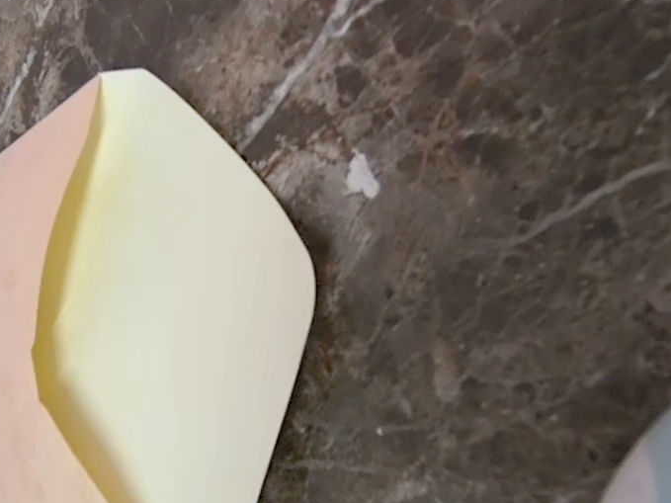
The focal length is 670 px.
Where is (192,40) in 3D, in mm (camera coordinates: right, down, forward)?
(-43, -59, 200)

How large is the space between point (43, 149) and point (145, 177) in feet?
0.168

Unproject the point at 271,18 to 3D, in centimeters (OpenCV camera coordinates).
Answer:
(-1.8, -5.9, 18.3)

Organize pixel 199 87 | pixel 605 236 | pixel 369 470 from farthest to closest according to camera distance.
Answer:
pixel 199 87
pixel 369 470
pixel 605 236

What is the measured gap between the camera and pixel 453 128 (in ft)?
0.496

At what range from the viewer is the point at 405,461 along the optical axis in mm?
153

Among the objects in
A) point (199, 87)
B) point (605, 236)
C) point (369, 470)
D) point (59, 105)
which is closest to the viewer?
point (605, 236)

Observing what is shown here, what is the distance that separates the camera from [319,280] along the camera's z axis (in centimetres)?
16.9

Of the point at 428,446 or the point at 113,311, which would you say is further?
the point at 113,311

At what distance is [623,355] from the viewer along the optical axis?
0.129 meters

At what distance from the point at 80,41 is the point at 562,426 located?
19.5cm

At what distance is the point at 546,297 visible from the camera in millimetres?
138

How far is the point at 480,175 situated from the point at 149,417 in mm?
114

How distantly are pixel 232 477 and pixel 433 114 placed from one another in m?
0.098

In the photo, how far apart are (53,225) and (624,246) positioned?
0.537 feet

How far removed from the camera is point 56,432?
213 millimetres

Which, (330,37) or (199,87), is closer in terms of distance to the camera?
(330,37)

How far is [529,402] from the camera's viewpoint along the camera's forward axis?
138 mm

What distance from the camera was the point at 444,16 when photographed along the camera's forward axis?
0.154 meters

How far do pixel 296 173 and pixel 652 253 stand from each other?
86 millimetres

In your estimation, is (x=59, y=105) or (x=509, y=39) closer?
(x=509, y=39)

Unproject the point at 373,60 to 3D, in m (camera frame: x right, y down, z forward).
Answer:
(0.009, -0.043, 0.164)

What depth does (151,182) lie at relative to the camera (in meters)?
0.193
